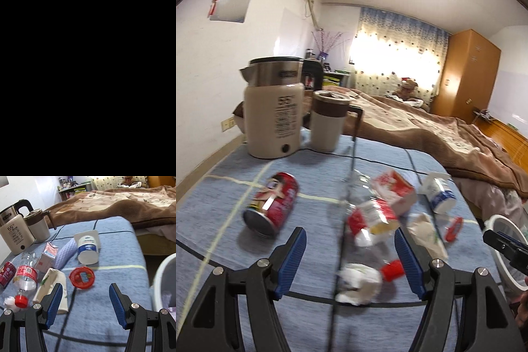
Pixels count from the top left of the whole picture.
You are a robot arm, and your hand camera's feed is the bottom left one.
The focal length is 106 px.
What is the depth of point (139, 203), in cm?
48.8
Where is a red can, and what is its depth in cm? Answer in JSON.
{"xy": [5, 274], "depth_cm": 26.2}
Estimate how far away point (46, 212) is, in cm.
37.0
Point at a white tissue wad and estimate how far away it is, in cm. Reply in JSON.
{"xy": [10, 302], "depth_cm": 17.5}
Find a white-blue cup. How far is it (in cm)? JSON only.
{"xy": [88, 251], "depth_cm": 21.6}
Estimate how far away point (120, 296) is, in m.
0.090
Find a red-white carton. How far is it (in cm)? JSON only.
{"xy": [48, 257], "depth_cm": 22.8}
